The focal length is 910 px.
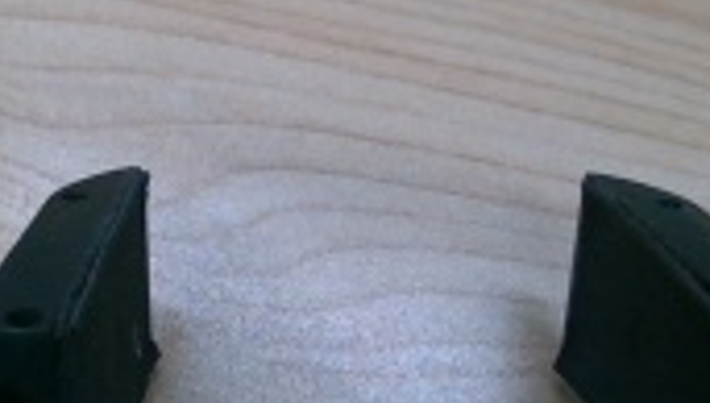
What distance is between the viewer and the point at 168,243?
116 mm

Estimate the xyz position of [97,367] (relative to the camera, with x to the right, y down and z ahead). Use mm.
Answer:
(-21, 14, 73)

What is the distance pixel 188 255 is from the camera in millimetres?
115

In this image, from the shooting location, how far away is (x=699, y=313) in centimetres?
7.4

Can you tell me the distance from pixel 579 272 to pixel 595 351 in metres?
0.010

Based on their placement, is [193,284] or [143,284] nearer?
[143,284]

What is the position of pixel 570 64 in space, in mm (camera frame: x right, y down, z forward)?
(32, -20, 136)

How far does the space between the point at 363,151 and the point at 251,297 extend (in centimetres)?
2.7

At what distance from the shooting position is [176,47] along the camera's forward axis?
0.132 metres

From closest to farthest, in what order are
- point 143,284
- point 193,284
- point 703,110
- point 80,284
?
1. point 80,284
2. point 143,284
3. point 193,284
4. point 703,110

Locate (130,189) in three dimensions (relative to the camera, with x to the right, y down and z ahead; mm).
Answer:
(-22, -1, 86)

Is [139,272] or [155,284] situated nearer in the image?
[139,272]

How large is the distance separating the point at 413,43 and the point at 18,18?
0.060 meters

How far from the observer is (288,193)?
121 millimetres

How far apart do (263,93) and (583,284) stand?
0.185 feet

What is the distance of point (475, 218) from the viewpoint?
4.79 inches

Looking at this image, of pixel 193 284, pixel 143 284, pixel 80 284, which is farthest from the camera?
pixel 193 284

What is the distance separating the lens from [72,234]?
77 mm

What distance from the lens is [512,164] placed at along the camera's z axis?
0.126 m

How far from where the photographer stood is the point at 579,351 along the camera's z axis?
0.109 m

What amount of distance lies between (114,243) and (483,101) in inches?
2.67

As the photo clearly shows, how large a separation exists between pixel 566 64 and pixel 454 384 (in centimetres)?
5.3

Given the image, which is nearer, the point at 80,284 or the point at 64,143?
the point at 80,284
